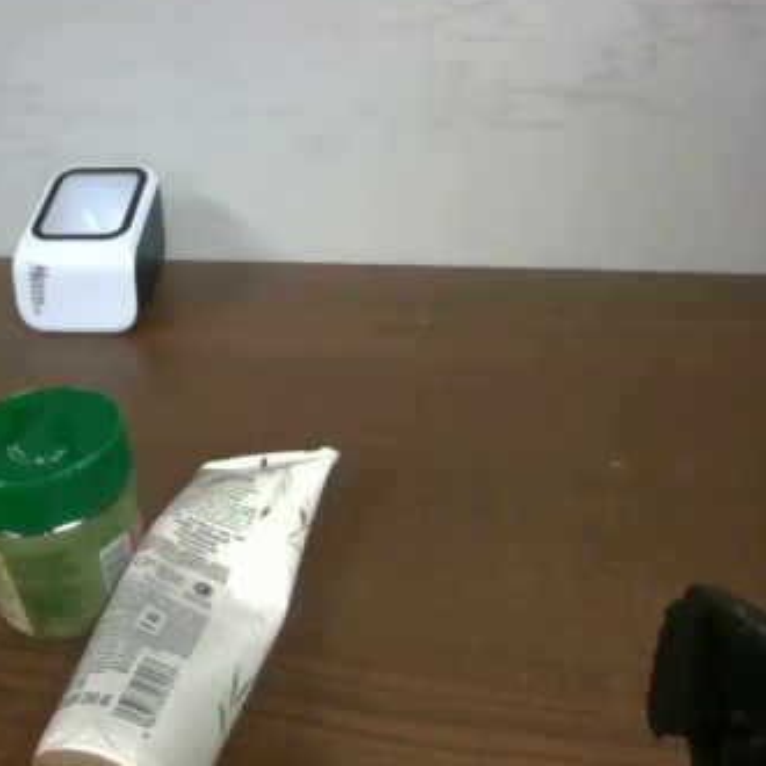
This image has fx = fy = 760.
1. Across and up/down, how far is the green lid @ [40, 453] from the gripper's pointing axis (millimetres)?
left by 90, down by 81
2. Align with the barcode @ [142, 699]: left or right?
left
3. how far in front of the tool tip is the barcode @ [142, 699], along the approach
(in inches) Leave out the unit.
3.6
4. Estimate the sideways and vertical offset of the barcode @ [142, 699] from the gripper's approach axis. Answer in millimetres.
left by 42, down by 123
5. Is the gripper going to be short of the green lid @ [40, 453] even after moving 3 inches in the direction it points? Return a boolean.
True
